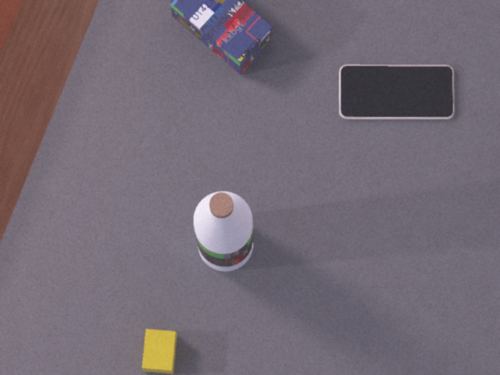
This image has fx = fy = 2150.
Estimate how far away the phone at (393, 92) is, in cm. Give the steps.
Actual size ≈ 15.8 cm
Edge pixels: (339, 92), (453, 92)
Size in the image = 453 - 339 = 114 px
Distance from the camera = focal length × actual size / size in the image = 2150 × 15.8 / 114 = 298.0 cm
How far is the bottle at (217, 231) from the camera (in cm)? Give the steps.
Actual size ≈ 7.3 cm
Edge pixels: (195, 231), (252, 231)
Size in the image = 252 - 195 = 57 px
Distance from the camera = focal length × actual size / size in the image = 2150 × 7.3 / 57 = 275.4 cm
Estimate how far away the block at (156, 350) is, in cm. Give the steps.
Actual size ≈ 4.2 cm
Edge pixels: (143, 349), (174, 352)
Size in the image = √((174 - 143)² + (352 - 349)²) = 31 px
Distance from the camera = focal length × actual size / size in the image = 2150 × 4.2 / 31 = 291.3 cm
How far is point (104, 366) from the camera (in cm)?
291.2
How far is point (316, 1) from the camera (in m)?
3.007
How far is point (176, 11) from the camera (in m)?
2.954
